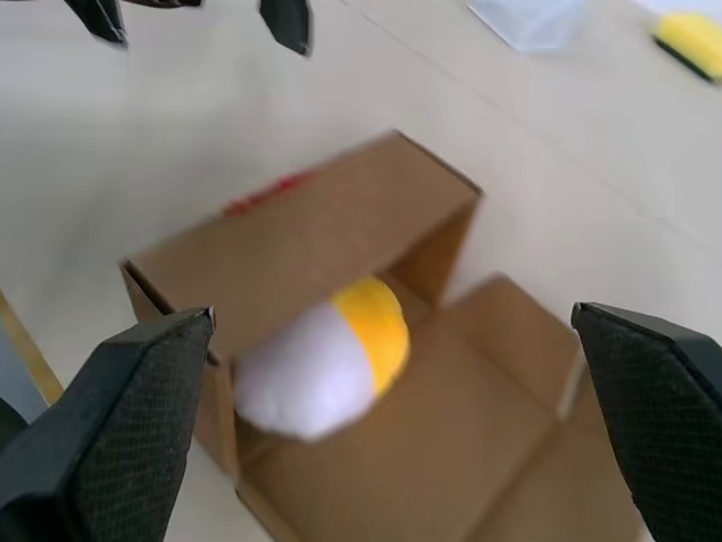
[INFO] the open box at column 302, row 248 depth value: 21 cm
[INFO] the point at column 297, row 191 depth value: 23 cm
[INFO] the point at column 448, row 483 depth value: 23 cm
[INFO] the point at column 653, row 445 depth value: 7 cm
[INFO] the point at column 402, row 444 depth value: 24 cm
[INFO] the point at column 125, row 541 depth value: 6 cm
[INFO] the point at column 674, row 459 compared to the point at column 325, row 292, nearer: the point at column 674, row 459
